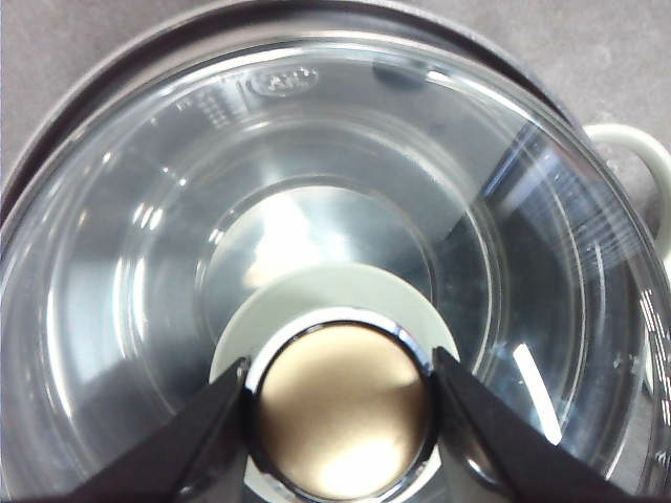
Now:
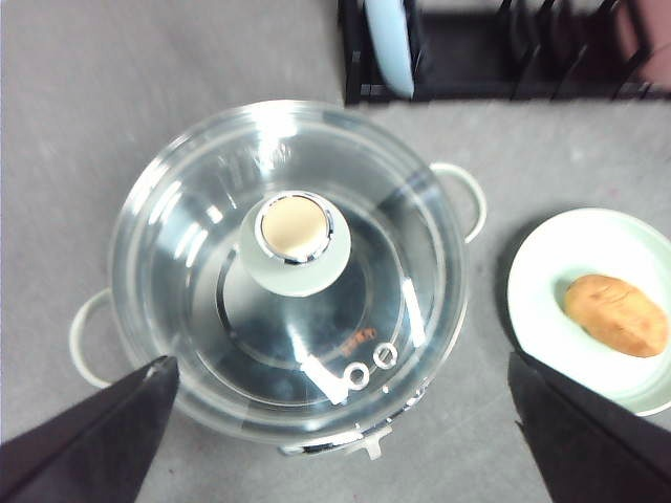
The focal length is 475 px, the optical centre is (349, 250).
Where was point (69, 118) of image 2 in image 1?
out of view
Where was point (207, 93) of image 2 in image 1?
out of view
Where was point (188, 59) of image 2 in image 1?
out of view
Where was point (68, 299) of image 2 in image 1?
out of view
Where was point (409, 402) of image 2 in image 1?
out of view
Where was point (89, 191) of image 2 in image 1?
out of view
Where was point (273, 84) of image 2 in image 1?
out of view
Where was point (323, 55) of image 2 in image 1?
out of view
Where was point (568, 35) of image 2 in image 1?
out of view
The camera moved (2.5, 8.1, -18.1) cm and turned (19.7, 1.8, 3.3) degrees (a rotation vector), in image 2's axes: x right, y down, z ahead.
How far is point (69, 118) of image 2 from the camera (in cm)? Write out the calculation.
Match in image 1: out of view, so can't triangulate
Estimated depth: about 50.2 cm
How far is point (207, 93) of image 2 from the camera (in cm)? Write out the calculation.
Match in image 1: out of view, so can't triangulate
Estimated depth: about 52.5 cm
